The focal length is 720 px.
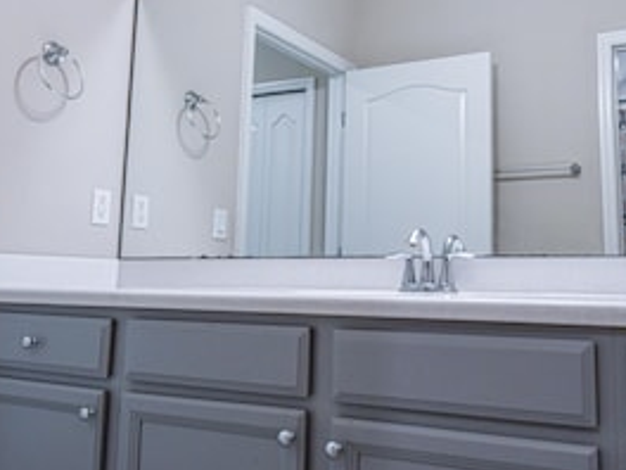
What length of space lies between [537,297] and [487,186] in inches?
12.6

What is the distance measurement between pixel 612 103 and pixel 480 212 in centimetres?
42

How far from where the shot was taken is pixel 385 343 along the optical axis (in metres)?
1.25

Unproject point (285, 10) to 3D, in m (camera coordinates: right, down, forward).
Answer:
(-0.08, -0.68, 2.14)

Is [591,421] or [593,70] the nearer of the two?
[591,421]

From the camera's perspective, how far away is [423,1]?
76.2 inches

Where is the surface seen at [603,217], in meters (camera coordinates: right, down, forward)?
(0.68, -0.04, 1.61)

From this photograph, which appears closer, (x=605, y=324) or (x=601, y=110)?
(x=605, y=324)

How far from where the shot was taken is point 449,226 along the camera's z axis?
6.00ft

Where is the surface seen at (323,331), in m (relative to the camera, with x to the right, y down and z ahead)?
(0.02, 0.17, 1.33)

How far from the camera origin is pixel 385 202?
6.38 feet

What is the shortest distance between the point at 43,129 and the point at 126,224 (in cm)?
40

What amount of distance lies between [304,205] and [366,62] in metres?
0.45

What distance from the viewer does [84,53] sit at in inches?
88.6

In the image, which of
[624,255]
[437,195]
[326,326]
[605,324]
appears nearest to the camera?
[605,324]

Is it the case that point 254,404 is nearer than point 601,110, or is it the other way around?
point 254,404

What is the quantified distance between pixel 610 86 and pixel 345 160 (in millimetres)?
751

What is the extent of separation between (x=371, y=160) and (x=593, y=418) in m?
1.08

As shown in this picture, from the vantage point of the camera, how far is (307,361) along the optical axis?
1.34 metres

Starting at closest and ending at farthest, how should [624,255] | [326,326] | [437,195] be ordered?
[326,326] → [624,255] → [437,195]

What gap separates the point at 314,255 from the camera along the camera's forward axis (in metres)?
2.04

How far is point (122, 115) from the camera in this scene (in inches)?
94.0

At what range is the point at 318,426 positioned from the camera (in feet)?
4.32
